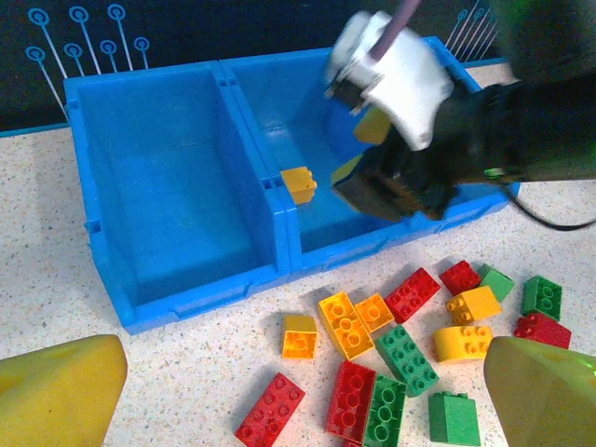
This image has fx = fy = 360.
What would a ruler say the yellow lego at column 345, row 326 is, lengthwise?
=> 6.4 centimetres end to end.
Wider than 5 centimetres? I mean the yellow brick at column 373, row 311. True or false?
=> false
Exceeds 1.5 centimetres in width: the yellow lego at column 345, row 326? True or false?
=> true
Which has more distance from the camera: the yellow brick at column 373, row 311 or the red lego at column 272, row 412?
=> The yellow brick, by depth.
